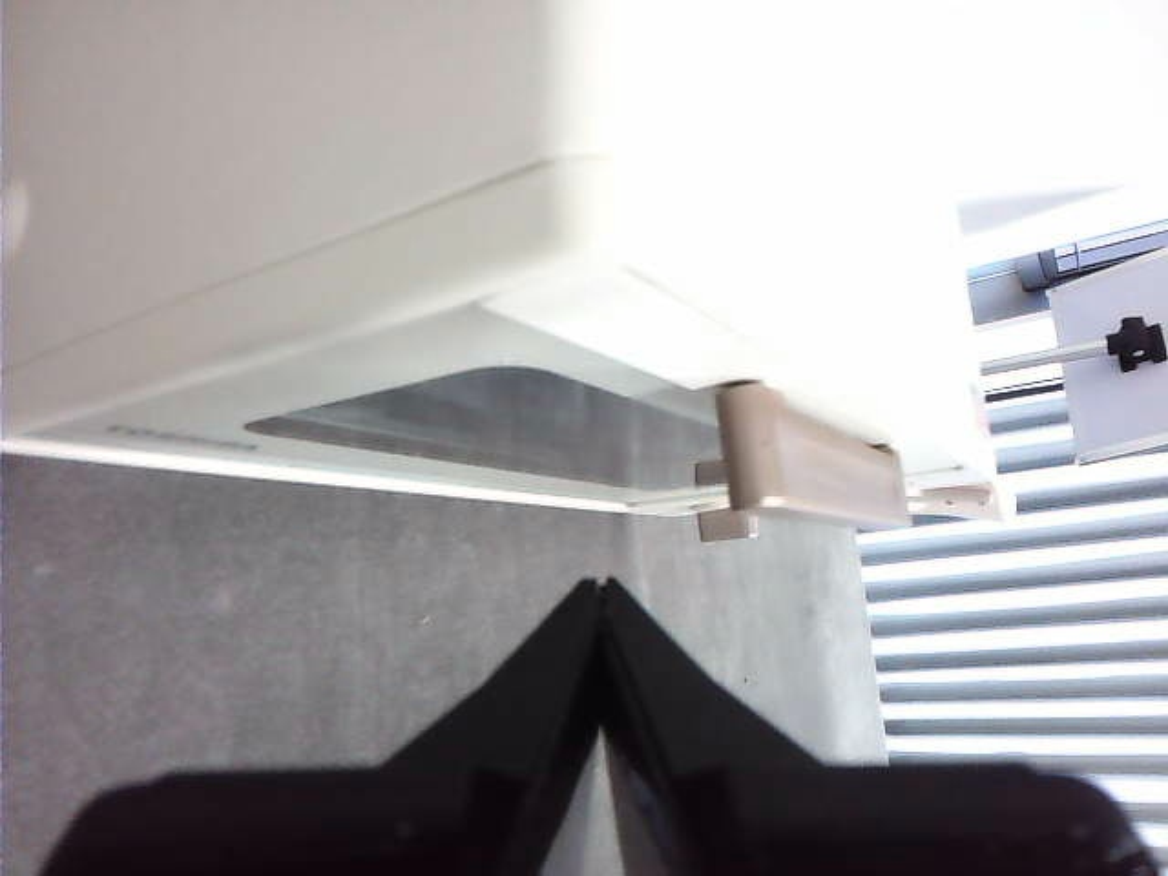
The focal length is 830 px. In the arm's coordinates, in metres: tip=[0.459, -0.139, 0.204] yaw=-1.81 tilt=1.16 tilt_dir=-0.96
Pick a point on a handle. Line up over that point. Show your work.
Handle: pixel (813, 466)
Spot straight below the gripper: (15, 707)
Error right in the picture ≈ 0.073 m
Error up in the picture ≈ 0.049 m
Picture right, in the arm's axes = (cos(yaw), sin(yaw)) = (cos(-1.81), sin(-1.81)) = (-0.237, -0.972)
Picture up, in the arm's axes = (-sin(yaw), cos(yaw)) = (0.972, -0.237)
Move = error right × picture right + error up × picture up = 0.073 × (-0.237, -0.972) + 0.049 × (0.972, -0.237) = (0.030, -0.083) m
Target = tip + move = (0.459, -0.139) + (0.030, -0.083) = (0.489, -0.222) m
Distance to move = √(0.030² + (-0.083)²) = 0.088 m
Lined up to begin with (within 0.02 m)? 0.088 ≥ 0.02, so no
